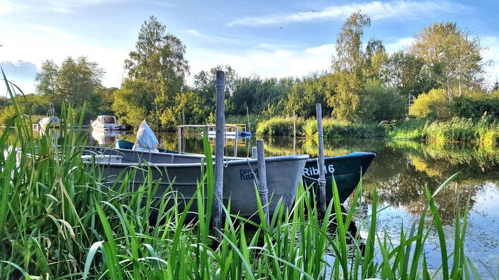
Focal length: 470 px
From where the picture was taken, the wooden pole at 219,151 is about 483 centimetres away.
